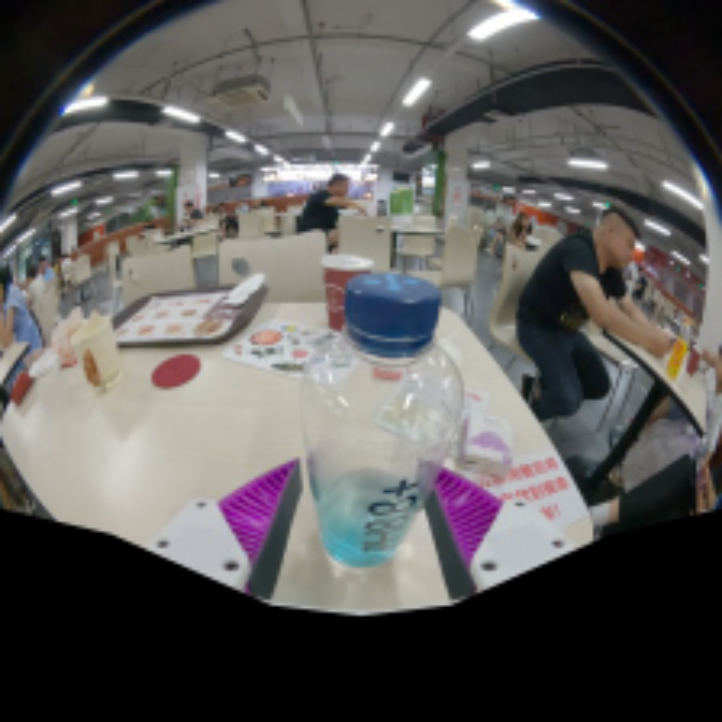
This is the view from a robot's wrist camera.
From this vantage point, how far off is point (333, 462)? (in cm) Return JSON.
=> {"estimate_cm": 9}
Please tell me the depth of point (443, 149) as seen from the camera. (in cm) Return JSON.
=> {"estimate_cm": 534}
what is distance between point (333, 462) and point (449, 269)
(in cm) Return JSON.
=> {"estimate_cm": 185}
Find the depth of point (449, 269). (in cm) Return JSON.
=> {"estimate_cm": 173}
